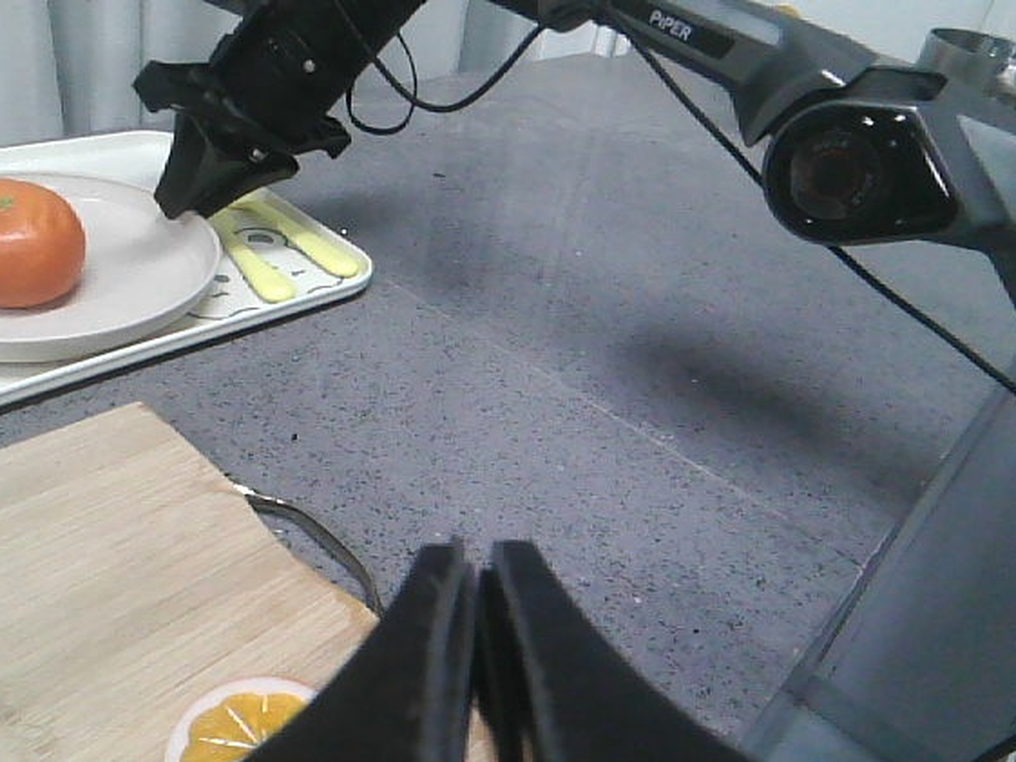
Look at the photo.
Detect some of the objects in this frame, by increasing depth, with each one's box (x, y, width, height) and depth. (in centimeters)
1. yellow-handled utensil: [210, 210, 87, 92]; 55.2 cm
2. yellow-handled utensil: [230, 194, 130, 85]; 58.9 cm

